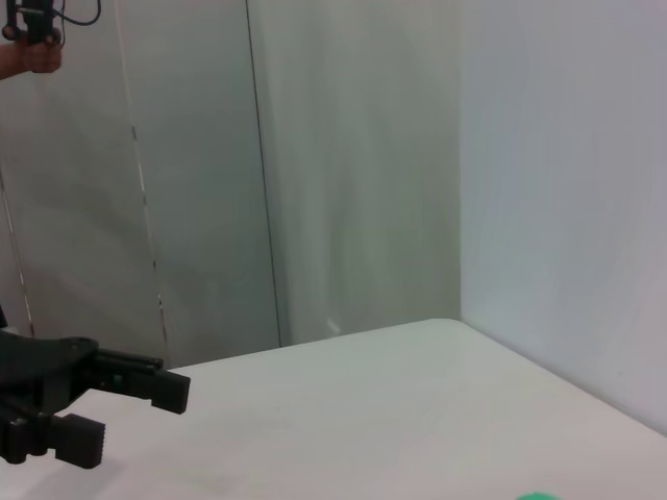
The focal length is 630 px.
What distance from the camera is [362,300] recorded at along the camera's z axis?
1.41m

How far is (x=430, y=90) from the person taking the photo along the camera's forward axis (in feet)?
3.48

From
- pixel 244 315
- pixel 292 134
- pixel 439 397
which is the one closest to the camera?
pixel 439 397

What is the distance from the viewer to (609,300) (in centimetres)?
58.4

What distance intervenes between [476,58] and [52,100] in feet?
5.11

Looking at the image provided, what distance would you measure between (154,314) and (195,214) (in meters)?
0.35

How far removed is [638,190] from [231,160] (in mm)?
1658

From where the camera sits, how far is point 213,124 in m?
2.04

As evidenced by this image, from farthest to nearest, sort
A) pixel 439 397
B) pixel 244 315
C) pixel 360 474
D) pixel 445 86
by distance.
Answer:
1. pixel 244 315
2. pixel 445 86
3. pixel 439 397
4. pixel 360 474

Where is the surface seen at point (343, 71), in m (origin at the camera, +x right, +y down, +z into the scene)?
(0.006, -0.395, 1.383)

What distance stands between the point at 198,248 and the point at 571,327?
159.9 cm

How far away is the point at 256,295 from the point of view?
2149mm

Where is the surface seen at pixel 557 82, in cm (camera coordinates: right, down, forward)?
(20.8, -16.2, 61.1)

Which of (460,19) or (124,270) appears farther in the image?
(124,270)

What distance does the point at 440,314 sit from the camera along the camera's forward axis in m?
1.10

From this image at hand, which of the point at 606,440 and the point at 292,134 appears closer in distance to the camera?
the point at 606,440

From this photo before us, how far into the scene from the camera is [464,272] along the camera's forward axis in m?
0.81

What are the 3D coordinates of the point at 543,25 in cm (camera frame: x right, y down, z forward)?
(19.7, -21.9, 61.7)

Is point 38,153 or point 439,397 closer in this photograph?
point 439,397

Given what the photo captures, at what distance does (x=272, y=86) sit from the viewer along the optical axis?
1877 millimetres

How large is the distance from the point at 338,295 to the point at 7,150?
1096 mm

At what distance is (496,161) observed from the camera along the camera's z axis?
0.71m

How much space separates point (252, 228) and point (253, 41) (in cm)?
59.7
